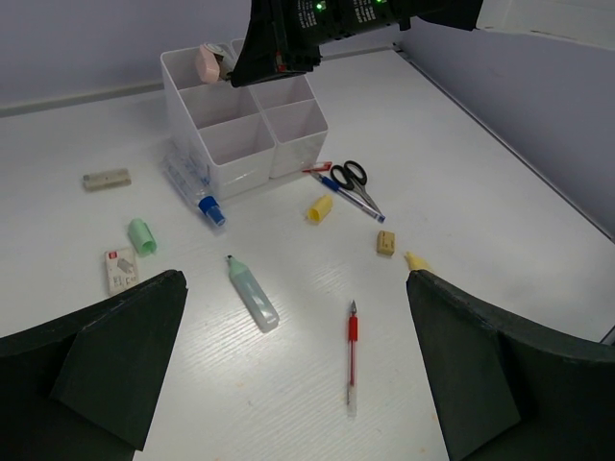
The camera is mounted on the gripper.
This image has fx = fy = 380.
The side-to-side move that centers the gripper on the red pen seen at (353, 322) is 5.7 cm to the right.
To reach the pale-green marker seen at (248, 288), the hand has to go left.
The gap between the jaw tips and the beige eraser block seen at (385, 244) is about 39.4 cm.
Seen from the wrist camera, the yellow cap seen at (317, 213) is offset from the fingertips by 1.7 cm to the right.
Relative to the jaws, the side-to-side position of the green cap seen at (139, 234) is 19.5 cm to the left.
